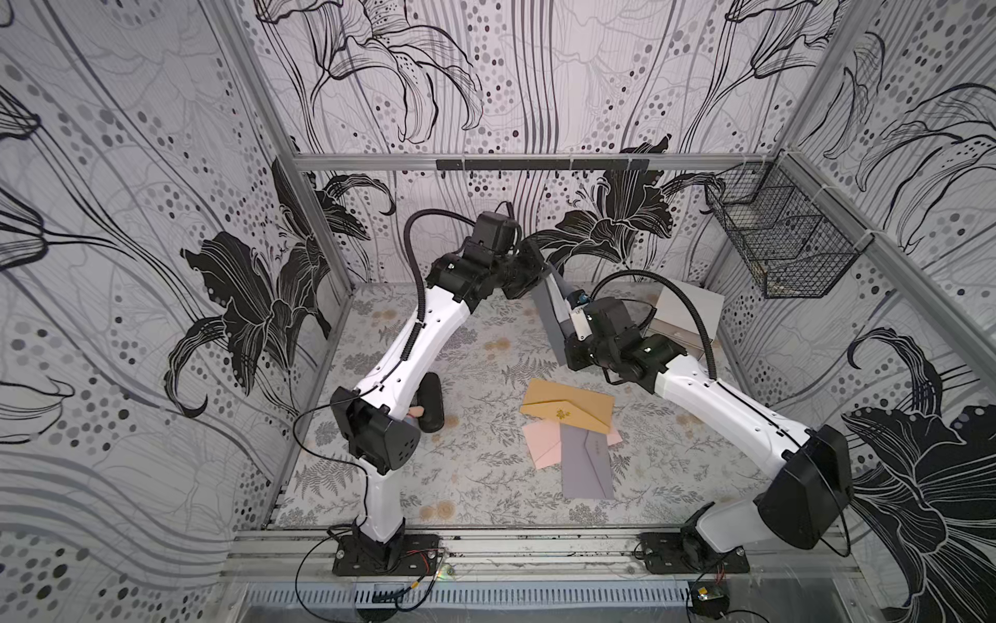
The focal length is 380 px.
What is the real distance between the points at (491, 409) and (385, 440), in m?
0.504
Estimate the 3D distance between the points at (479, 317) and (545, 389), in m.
0.303
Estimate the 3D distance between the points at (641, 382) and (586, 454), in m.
0.355
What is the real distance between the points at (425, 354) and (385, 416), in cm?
9.0
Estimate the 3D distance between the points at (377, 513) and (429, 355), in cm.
28.8
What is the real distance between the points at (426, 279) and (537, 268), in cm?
20.3
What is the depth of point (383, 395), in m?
0.476
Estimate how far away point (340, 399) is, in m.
0.478
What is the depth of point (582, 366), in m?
0.731
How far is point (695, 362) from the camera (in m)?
0.548
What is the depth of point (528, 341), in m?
1.101
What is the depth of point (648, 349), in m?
0.575
